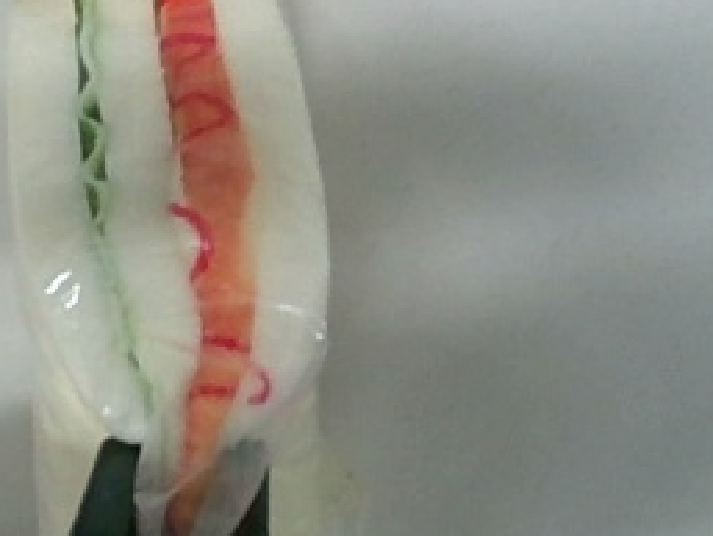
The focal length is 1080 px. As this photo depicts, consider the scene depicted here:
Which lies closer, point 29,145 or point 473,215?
point 29,145

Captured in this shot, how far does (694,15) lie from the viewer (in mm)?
219

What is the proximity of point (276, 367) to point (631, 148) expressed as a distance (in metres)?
0.106

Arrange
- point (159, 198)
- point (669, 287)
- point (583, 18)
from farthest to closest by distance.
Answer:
point (669, 287)
point (583, 18)
point (159, 198)

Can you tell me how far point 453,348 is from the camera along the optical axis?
23.2cm

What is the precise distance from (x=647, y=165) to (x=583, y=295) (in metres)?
0.030

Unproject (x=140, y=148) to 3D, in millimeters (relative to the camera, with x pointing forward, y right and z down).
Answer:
(173, -36, -20)

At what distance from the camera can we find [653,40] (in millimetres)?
219

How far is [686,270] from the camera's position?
0.236 metres

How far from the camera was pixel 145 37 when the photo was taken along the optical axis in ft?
0.601

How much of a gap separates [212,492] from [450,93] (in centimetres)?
10.4

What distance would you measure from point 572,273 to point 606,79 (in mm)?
41

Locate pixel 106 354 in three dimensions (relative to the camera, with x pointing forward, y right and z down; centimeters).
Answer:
(15.9, -3.7, 1.3)

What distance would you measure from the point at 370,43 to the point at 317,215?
59mm

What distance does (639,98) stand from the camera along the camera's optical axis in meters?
0.222

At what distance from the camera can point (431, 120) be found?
0.216m

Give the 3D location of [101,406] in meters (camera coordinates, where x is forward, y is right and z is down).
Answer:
(0.156, -0.037, 0.020)

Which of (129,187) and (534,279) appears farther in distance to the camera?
(534,279)

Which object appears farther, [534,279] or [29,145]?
[534,279]

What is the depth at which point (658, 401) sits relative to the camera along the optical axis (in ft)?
0.800

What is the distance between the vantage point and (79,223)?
16.9cm

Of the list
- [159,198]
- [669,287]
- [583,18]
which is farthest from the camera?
[669,287]

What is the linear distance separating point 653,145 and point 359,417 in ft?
0.274
